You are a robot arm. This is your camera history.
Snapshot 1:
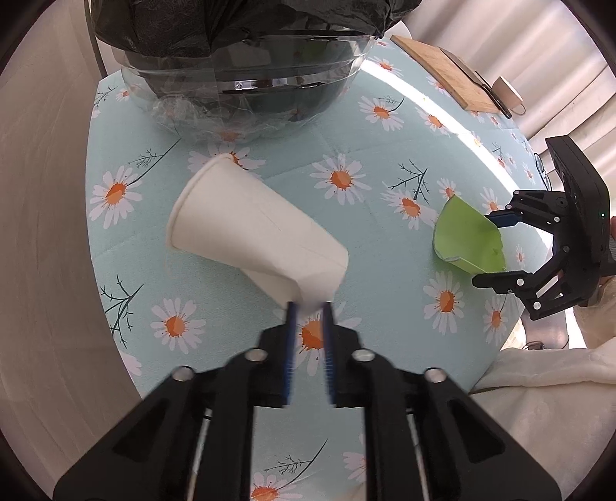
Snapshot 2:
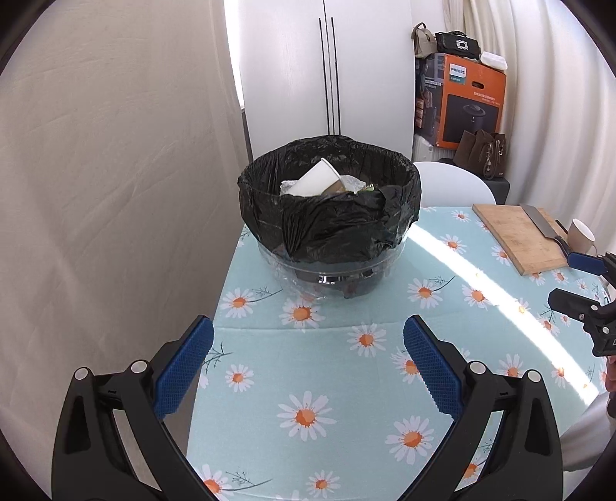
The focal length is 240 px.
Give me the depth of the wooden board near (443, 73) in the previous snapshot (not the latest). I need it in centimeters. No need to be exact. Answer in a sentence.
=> I'd estimate 33 cm.
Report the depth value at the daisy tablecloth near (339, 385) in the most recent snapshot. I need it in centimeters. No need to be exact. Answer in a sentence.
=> It's roughly 26 cm from the lens.
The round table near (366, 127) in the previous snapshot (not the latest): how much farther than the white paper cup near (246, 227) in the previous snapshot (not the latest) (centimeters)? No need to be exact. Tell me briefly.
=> Close to 13 cm.
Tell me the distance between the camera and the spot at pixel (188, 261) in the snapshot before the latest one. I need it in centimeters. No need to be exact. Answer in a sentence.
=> The depth is 16 cm.
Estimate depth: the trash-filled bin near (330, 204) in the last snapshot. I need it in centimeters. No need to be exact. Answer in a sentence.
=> Its depth is about 21 cm.
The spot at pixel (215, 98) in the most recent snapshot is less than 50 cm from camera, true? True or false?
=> False
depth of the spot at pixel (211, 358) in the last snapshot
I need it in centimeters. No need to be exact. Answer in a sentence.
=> It's roughly 29 cm from the lens.
